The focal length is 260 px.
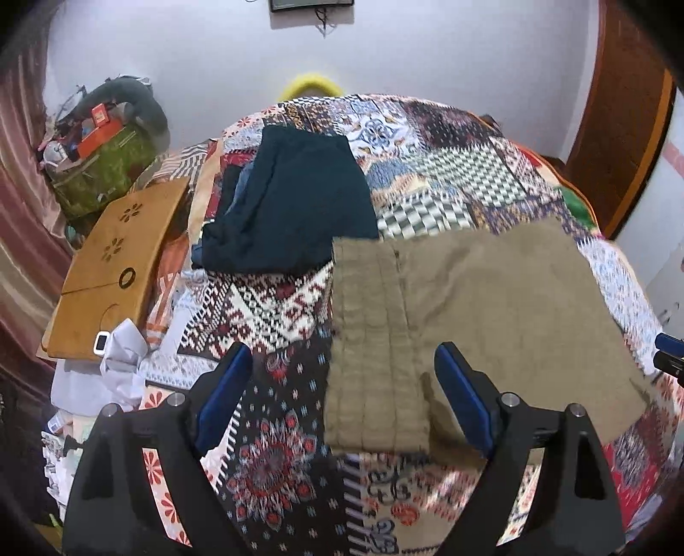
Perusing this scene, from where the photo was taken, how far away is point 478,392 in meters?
0.075

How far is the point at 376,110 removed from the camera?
1.996 ft

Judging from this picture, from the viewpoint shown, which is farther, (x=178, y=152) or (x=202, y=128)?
(x=202, y=128)

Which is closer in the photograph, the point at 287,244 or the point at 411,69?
the point at 287,244

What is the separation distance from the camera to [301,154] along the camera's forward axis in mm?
445

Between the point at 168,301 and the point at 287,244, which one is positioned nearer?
the point at 287,244

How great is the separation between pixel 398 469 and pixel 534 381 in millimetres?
102

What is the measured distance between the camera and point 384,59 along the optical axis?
1050 millimetres

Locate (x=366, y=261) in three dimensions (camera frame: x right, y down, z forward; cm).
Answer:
(1.8, -1.1, 20.6)

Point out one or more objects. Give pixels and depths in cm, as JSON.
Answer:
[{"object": "folded dark teal garment", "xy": [295, 210], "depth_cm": 37.4}, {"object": "folded olive-khaki cotton pants", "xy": [479, 317], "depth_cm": 17.6}, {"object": "patchwork-quilted bed", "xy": [274, 462], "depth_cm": 16.2}]

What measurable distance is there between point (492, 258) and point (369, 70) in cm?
140.2

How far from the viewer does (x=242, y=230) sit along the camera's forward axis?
34.3cm

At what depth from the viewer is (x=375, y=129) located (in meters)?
0.582

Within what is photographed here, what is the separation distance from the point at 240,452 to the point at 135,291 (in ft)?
1.164

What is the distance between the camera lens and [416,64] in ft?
3.524

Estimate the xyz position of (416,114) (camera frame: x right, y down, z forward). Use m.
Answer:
(0.195, -0.431, 0.588)

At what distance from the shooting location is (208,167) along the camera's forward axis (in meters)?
0.550

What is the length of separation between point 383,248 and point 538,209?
39.7 cm
